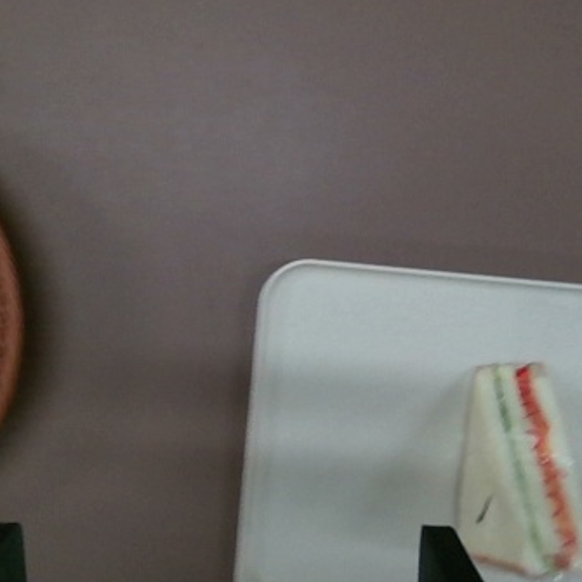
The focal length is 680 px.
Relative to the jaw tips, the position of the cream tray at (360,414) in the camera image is higher.
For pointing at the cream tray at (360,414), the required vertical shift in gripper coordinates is down.
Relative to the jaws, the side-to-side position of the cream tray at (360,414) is 74 mm to the right.
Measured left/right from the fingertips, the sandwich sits 174 mm to the right.
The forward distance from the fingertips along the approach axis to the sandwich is 256 mm.
